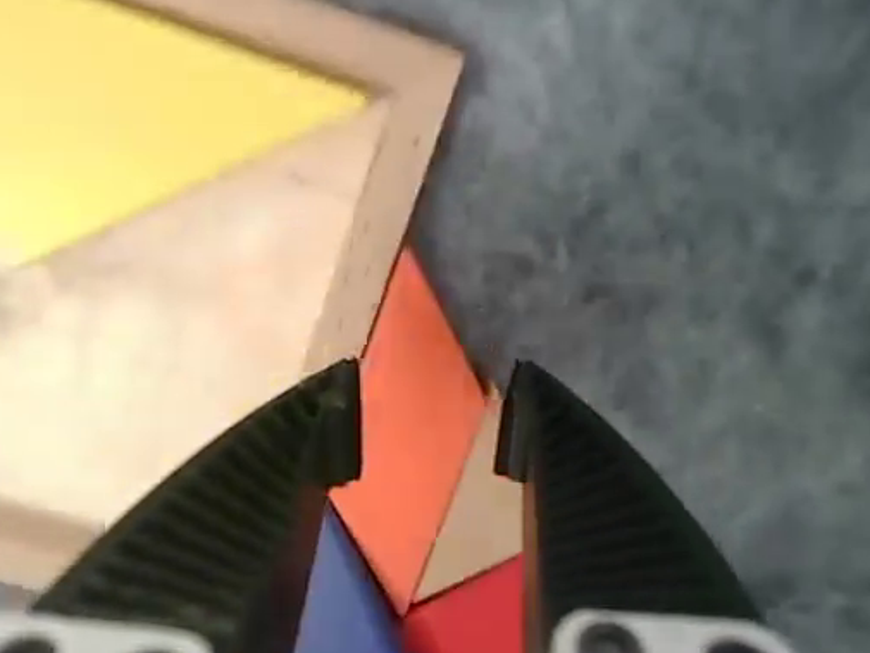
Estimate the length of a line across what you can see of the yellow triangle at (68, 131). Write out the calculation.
True size ≈ 4.9 cm
Edge pixels: (24, 261), (113, 2)
Size in pixels = √((113 − 24)² + (261 − 2)²) = 274 px
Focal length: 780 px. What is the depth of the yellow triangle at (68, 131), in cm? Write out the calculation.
Depth = focal length × true size ÷ size in pixels = 780 × 4.9 ÷ 274 = 13.9 cm
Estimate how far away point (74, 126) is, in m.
0.137
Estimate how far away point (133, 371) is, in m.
0.153
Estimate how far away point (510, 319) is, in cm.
15.5
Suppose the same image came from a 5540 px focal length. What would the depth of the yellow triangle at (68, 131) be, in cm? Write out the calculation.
Depth = focal length × true size ÷ size in pixels = 5540 × 4.9 ÷ 274 = 99.1 cm
